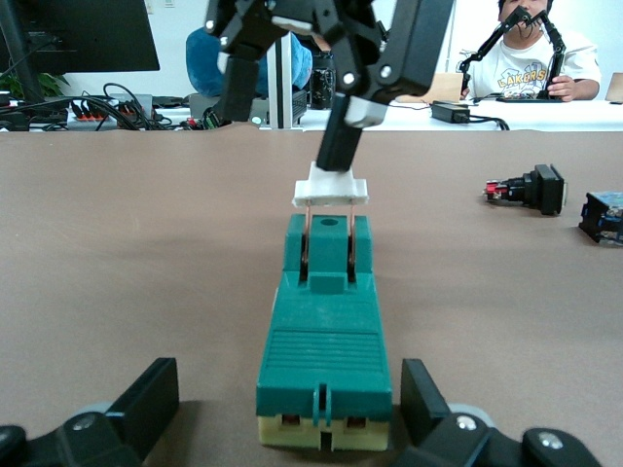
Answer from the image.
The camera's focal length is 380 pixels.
Between the surface at (320, 377) and the surface at (391, 30), which is further from where the shot was taken? Tell me briefly.
Answer: Probably the surface at (391, 30).
Give me the range from the camera to the surface at (525, 393). I need it in cm. Tell me briefly.
Answer: Around 15.1 cm.
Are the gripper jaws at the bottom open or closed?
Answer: Open
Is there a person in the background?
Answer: Yes, someone is sitting at a table in the background.
Depth estimate for the surface at (317, 219), please. I need it in cm. Tell me briefly.
Answer: Around 19.3 cm.
Depth-wise, the point at (325, 365) or the surface at (107, 368): which comes first? Tell me briefly.
Answer: It looks like the point at (325, 365) is nearer.
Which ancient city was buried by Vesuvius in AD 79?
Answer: Pompeii
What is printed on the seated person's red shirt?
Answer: The shirt is white; it says Lakers
